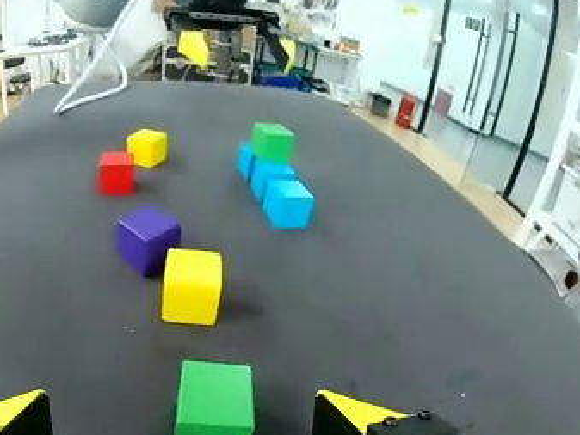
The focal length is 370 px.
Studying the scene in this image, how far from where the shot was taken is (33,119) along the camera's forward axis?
1.437ft

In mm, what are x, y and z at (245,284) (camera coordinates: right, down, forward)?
(-29, 43, 232)

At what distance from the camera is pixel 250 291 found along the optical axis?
227 mm

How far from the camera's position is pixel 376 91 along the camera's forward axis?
5070 mm

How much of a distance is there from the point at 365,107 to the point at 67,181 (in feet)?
16.797

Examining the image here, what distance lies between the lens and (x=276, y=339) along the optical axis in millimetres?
198

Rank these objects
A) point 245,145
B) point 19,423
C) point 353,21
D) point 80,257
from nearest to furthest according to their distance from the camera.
point 19,423 < point 80,257 < point 245,145 < point 353,21

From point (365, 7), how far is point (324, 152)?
4.948m

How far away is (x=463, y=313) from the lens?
0.263 metres

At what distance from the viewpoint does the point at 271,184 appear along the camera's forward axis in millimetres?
303

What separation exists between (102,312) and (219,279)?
0.234 ft

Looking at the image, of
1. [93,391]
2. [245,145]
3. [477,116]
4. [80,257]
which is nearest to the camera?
[93,391]

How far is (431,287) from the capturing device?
0.923 ft

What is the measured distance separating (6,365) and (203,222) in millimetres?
183

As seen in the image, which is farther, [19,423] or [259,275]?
[259,275]

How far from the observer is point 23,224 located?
0.228 m

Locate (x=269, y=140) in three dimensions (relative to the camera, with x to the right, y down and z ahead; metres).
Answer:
(-0.017, -0.070, 0.327)

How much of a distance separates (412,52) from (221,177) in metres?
5.044

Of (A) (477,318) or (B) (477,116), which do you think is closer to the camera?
(A) (477,318)

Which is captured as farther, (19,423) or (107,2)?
(107,2)

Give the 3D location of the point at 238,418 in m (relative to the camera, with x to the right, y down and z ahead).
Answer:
(-0.016, 0.073, 0.118)

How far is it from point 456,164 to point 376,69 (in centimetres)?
197.4

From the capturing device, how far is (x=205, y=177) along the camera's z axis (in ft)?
1.160
